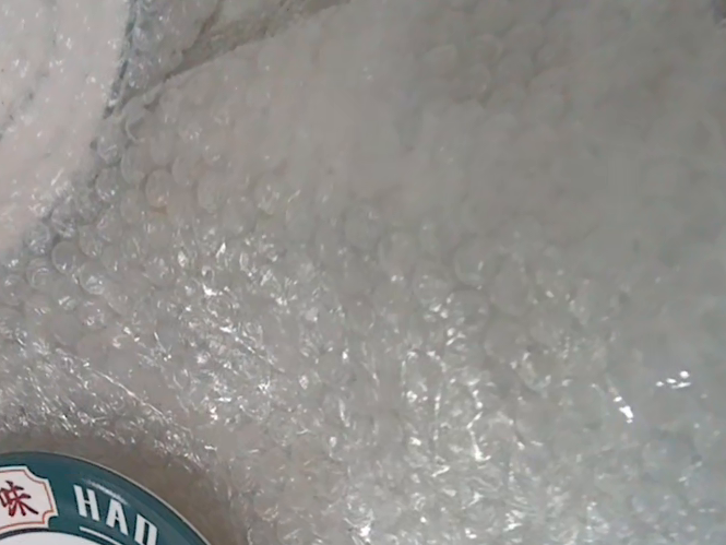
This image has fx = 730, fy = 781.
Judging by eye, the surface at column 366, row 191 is 23.3 centimetres from the camera.
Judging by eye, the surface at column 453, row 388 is 21.6 centimetres from the camera.
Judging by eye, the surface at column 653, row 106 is 21.7 centimetres from the camera.
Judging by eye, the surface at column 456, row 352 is 21.8 centimetres from the camera.
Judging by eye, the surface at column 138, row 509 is 22.4 centimetres from the camera.
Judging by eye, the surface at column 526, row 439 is 20.9 centimetres from the camera.
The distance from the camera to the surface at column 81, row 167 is 26.2 centimetres.
